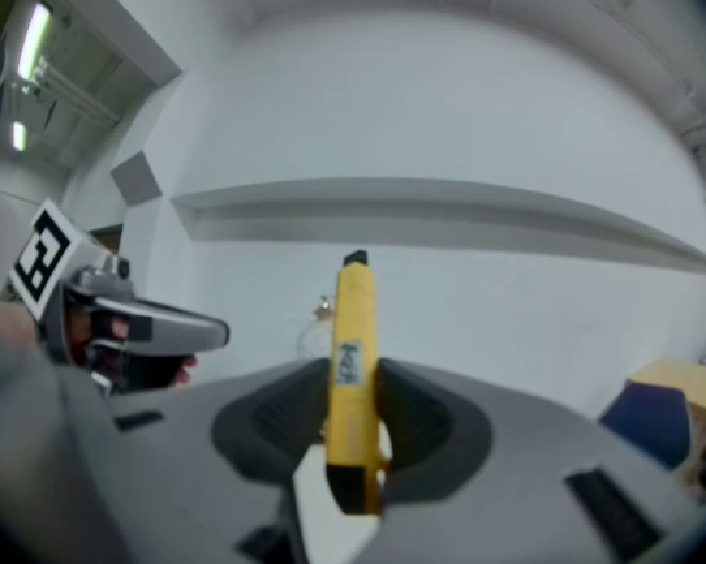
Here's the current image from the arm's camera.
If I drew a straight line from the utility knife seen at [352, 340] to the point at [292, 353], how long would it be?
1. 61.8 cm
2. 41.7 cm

1

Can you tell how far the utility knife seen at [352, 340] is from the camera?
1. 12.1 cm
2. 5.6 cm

1

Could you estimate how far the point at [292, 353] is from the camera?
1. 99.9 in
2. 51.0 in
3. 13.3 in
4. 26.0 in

4

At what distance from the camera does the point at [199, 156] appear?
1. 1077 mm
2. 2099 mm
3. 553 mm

3

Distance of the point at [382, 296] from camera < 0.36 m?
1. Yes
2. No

2

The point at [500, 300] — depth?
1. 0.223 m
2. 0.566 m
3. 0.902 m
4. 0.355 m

2

